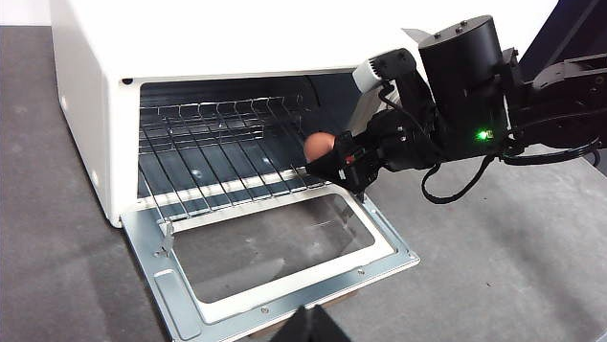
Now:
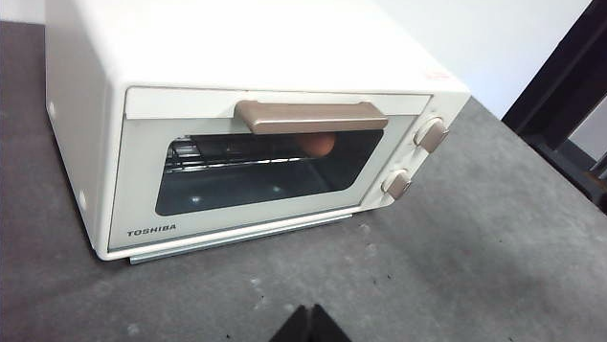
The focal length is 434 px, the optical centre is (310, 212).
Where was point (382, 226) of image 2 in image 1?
[368, 190]
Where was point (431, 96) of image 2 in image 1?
hidden
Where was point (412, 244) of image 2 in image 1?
[397, 205]
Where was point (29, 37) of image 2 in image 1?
[38, 39]
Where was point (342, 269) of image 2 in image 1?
[329, 229]
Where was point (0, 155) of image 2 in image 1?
[23, 145]
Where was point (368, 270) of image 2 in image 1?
[354, 229]
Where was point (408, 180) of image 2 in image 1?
hidden
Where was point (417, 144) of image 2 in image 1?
hidden
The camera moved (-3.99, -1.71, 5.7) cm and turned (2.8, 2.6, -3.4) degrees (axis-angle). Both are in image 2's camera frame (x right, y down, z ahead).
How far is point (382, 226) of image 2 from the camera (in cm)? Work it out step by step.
Same point in image 1: (368, 190)
Lens distortion: small
Without the rotation = (368, 190) rotated by (-2.8, -2.6, 3.4) degrees = (349, 214)
Parallax in x = 349 − 382 = -33 px
Pixels from centre = 349 − 310 = 39 px
Depth = (focal length × move right − pixels from centre × move ahead) ÷ parallax = (434 × (-3.99) − 39 × 5.7) ÷ (-33) = (-1731.66 − 222.3) ÷ (-33) = -1953.96 ÷ (-33) = 59.2 cm
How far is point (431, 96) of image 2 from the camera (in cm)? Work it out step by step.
Same point in image 1: hidden, so can't triangulate
Estimated depth ≈ 43.4 cm
